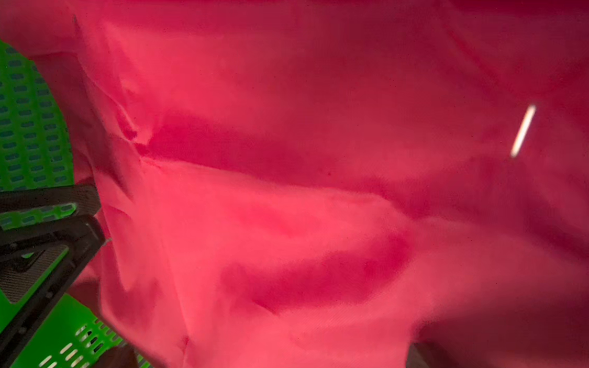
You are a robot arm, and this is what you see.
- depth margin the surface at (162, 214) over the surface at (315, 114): 0.032 metres
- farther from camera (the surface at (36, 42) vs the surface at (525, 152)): The surface at (36, 42)
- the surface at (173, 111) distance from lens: 0.100 metres
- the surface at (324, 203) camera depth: 0.094 metres
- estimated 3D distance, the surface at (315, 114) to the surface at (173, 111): 0.043 metres
